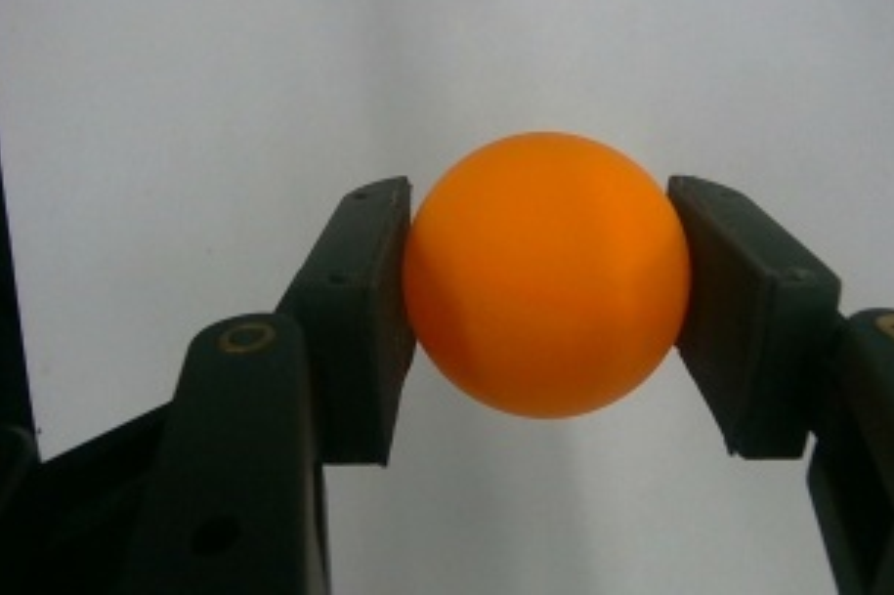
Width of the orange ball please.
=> 4.3 cm.
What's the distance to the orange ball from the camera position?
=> 8.9 cm.
